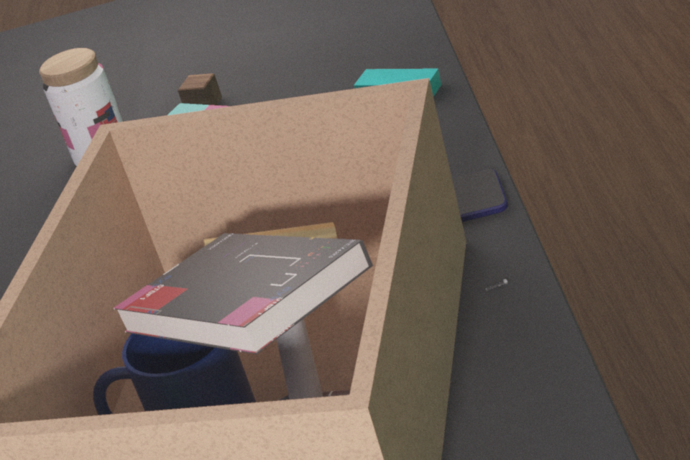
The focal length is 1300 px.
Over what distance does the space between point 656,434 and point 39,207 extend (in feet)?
3.04

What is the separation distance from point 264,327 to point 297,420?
0.11 m

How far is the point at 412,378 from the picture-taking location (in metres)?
0.89

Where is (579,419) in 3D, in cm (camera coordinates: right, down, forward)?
(17.3, 14.0, 96.0)

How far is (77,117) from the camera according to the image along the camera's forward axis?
142.0 centimetres

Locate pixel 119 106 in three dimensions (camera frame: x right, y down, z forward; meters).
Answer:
(-0.275, -0.151, 1.586)

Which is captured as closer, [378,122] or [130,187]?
[378,122]

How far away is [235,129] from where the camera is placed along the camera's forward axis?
44.42 inches

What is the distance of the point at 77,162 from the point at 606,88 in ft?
4.79

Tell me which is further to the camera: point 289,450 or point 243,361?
point 243,361

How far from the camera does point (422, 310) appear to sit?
3.132ft

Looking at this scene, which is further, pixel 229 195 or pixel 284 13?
pixel 284 13

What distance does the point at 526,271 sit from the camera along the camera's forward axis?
1.12 meters

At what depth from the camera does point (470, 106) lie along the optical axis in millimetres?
1380

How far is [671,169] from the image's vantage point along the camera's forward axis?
2353mm

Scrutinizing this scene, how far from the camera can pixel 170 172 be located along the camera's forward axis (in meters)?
1.17

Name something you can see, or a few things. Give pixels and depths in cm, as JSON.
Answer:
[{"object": "jar", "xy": [78, 97], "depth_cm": 140.7}]

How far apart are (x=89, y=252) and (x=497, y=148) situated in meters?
0.44
